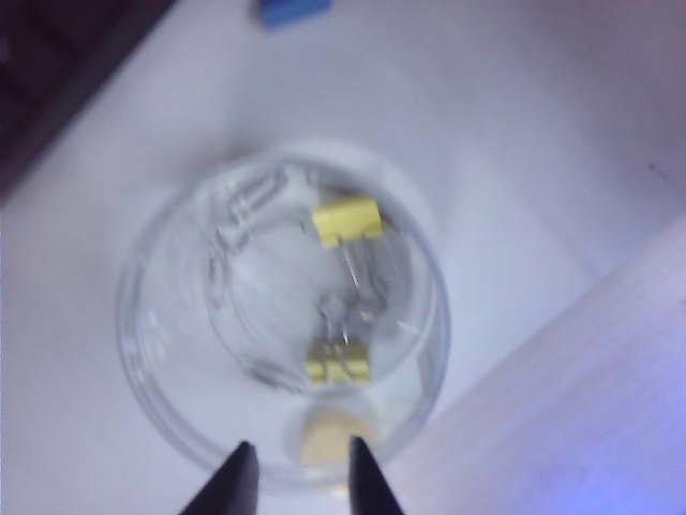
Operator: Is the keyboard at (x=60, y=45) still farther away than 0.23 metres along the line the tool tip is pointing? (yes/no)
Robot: No
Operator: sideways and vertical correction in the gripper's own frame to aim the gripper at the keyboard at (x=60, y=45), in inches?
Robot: You'd move 3.8 inches to the left and 2.4 inches up.
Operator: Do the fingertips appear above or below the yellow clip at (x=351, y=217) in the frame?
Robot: The fingertips appear below the yellow clip at (x=351, y=217) in the frame.
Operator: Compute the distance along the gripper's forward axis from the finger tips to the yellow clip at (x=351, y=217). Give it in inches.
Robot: Something like 4.2 inches.
